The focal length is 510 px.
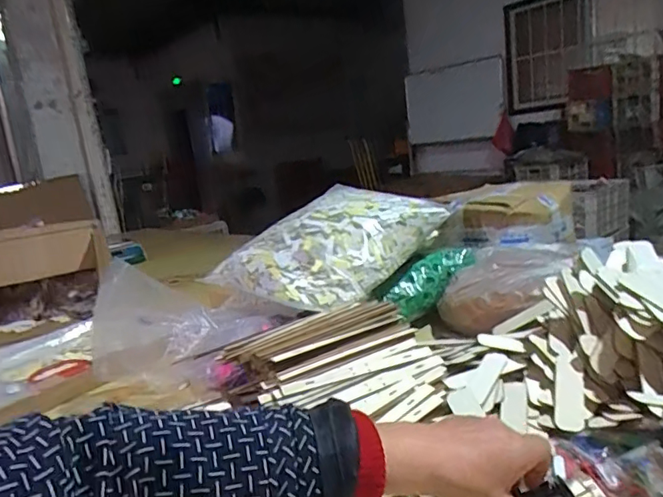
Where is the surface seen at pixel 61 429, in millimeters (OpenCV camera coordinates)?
(-152, 102, 286)

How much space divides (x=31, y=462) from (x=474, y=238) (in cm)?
88.7

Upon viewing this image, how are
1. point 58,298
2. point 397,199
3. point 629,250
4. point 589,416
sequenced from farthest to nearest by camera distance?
point 58,298
point 397,199
point 629,250
point 589,416

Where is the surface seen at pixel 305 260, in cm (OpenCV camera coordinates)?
(-4.0, 1.8, 77.2)

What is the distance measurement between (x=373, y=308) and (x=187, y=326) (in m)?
0.270

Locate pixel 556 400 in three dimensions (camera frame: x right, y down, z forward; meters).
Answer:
(0.239, 0.161, 0.539)

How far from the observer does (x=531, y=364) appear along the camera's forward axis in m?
0.607

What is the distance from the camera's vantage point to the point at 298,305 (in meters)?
0.717

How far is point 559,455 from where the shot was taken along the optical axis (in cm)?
49.1

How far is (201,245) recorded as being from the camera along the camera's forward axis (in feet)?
8.405

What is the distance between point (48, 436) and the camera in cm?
27.9

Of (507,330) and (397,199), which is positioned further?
(397,199)

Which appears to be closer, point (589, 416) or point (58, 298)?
point (589, 416)

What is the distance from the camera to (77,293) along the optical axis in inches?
51.11

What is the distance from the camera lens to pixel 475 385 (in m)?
0.595

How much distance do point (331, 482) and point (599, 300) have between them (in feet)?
1.408

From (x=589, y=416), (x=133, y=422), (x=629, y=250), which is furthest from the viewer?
(x=629, y=250)

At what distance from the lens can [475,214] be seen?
1.036 m

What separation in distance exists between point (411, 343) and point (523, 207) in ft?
1.520

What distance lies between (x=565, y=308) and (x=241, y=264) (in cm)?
47.0

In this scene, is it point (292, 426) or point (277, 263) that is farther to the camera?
point (277, 263)

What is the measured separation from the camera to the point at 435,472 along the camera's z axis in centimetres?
34.9

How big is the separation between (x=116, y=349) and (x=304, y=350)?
45.3 centimetres
